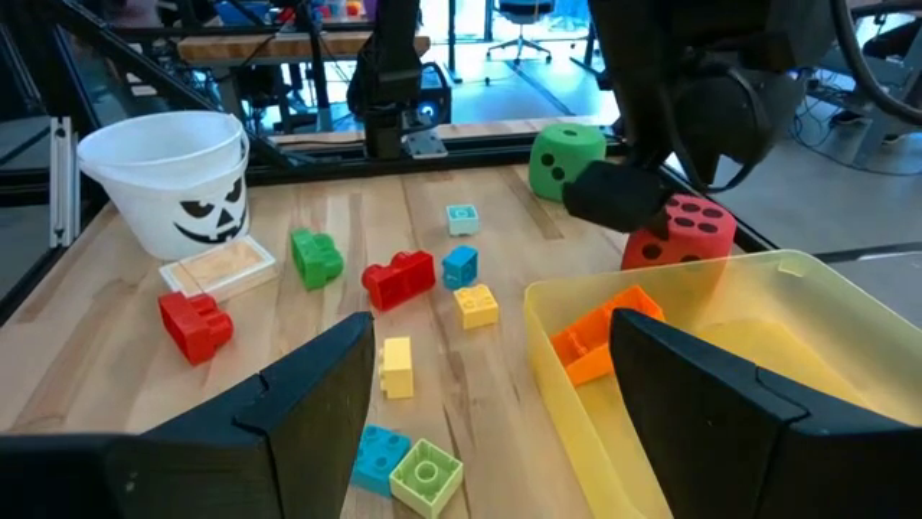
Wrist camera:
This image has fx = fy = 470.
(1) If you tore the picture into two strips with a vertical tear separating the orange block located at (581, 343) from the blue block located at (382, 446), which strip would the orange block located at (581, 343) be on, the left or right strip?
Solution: Right
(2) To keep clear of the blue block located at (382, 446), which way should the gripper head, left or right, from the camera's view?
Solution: Right
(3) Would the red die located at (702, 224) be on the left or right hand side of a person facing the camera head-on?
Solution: Left
